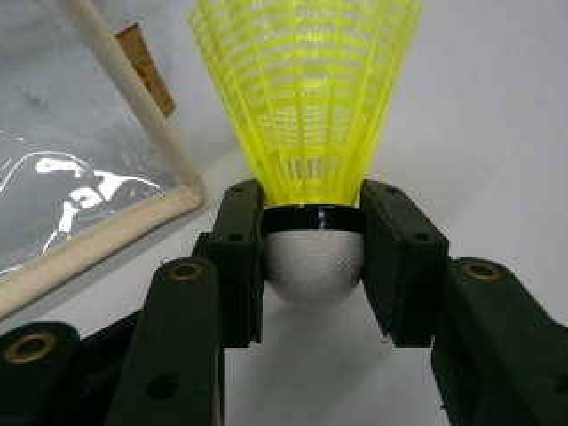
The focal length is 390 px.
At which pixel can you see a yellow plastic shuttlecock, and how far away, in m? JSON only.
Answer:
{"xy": [309, 107], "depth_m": 0.081}

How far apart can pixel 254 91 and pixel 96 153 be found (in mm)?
102

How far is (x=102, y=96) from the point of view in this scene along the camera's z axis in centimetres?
17.2

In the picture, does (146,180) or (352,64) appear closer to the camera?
(352,64)

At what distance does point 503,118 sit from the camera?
0.564ft

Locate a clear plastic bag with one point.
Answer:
[16, 167]

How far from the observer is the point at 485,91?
18.0cm

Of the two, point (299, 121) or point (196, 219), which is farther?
point (196, 219)

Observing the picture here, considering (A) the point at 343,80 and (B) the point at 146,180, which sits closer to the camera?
(A) the point at 343,80

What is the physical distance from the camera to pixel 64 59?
185 millimetres

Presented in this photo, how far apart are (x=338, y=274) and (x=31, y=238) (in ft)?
0.374

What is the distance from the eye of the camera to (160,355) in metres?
0.053

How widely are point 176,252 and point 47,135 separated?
0.082m

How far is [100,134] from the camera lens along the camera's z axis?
16.1 cm

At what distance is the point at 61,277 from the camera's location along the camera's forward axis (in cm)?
12.1

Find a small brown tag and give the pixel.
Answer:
(146, 80)

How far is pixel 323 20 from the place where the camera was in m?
0.076

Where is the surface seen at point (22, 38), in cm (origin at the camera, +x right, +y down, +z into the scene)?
(-13.2, -8.8, 19.3)

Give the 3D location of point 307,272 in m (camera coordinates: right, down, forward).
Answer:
(0.005, 0.013, 0.082)

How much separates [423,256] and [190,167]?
3.54 inches
